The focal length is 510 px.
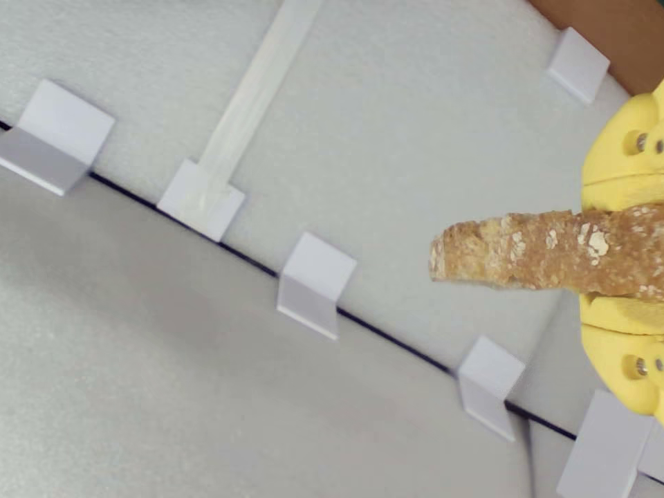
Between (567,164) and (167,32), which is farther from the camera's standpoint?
(567,164)

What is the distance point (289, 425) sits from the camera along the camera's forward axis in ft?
1.48

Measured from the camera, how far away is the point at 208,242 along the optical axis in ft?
1.79

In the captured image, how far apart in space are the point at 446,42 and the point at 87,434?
561 millimetres

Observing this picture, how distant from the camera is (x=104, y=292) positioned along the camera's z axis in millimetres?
428

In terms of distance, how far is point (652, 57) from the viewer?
0.66 m

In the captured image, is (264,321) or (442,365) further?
(442,365)

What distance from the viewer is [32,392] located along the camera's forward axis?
0.36 metres

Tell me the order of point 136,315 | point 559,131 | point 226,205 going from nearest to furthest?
point 136,315 < point 226,205 < point 559,131

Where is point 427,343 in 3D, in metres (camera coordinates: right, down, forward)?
(0.120, 0.119, 0.651)

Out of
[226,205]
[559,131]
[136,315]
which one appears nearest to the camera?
[136,315]

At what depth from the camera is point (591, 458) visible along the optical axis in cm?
65.4

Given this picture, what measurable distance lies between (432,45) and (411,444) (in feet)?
1.48

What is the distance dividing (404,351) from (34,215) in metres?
0.43

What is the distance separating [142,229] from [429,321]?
0.36 m

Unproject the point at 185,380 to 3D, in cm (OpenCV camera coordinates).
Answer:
(-12.3, 11.1, 42.1)

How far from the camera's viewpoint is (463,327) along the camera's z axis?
2.187 ft

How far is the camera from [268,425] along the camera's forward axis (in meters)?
0.44

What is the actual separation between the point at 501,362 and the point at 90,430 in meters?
0.51

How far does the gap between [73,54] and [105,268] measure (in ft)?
0.72

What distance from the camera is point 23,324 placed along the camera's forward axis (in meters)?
0.38

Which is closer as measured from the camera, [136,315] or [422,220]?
[136,315]

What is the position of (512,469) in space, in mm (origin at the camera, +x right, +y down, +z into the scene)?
(205, 251, 593)
